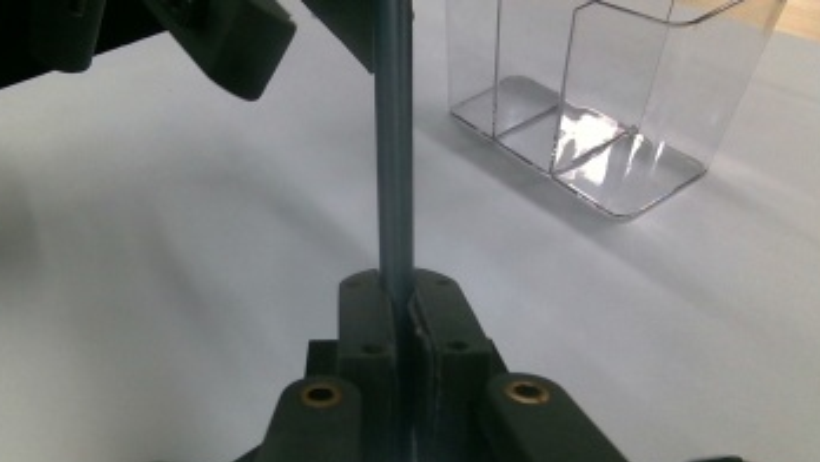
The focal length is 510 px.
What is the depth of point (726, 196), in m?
0.22
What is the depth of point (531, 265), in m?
0.22
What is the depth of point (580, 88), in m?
0.20
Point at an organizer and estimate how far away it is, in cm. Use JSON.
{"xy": [599, 86], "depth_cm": 19.6}
